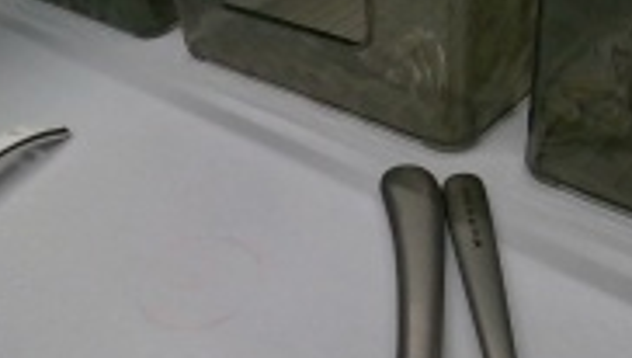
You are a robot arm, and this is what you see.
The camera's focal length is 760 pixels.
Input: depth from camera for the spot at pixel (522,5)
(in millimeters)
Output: 251 millimeters, roughly.
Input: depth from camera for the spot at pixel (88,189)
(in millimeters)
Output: 273 millimeters, roughly.
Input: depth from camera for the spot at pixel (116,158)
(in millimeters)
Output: 286 millimeters, roughly.
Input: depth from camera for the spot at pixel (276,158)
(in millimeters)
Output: 272 millimeters, roughly.
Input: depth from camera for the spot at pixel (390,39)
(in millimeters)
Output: 252 millimeters, roughly.
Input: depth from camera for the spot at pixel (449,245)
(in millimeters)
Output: 226 millimeters, roughly.
